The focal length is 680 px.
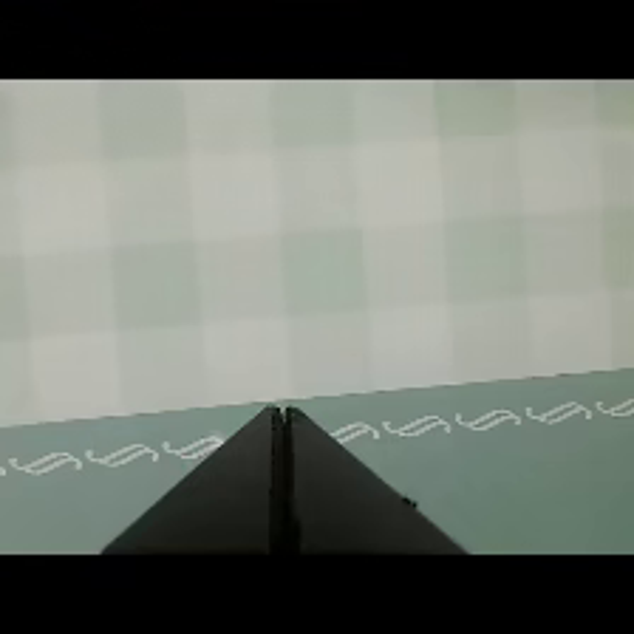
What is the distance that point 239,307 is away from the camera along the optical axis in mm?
321

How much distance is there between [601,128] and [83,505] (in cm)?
30.6

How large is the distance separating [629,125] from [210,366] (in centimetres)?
23.4

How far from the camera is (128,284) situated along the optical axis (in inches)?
12.50

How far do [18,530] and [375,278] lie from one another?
204 millimetres

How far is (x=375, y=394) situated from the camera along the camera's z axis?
325 mm

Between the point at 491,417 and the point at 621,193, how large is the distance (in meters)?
0.13

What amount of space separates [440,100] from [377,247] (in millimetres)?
77

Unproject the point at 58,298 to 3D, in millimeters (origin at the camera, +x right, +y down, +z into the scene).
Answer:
(-110, -14, 316)

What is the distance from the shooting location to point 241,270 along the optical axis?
32.0 cm

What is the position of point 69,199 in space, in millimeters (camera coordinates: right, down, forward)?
(-105, -60, 316)

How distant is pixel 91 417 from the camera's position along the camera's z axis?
1.041 feet

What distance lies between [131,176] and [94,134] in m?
0.03

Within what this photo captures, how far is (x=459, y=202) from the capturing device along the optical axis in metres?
0.33

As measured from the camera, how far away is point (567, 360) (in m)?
0.33

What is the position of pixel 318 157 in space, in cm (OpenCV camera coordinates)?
(1.1, -8.1, 32.2)

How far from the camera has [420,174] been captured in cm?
32.5

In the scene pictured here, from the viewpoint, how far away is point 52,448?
0.32 m
